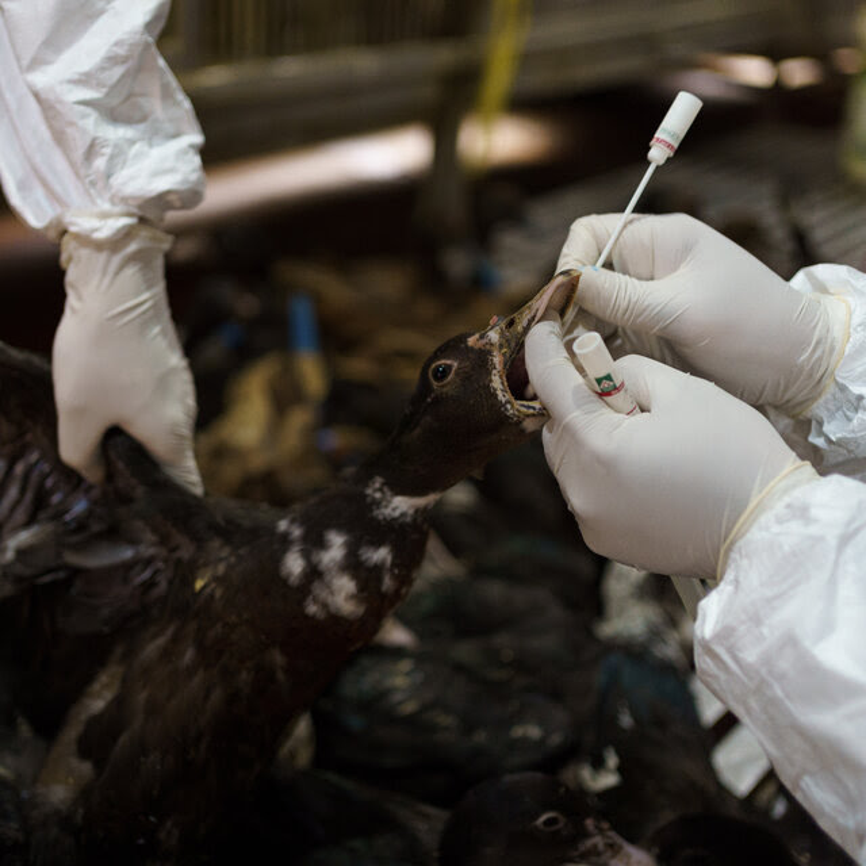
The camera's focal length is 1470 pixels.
What is the real-world size of the white tube cap at its longest? Report lengths in inches.
Answer:
Roughly 1.4 inches.
Width of the white tube cap please. Report lengths in inches.
Answer:
Roughly 0.5 inches.
need width of the swab tube
Report lengths in inches.
Answer:
Roughly 0.5 inches.
dist the swab tube at [604, 372] to the white tube cap at [674, 127]? Report lengths in inches.
Answer:
Roughly 4.7 inches.
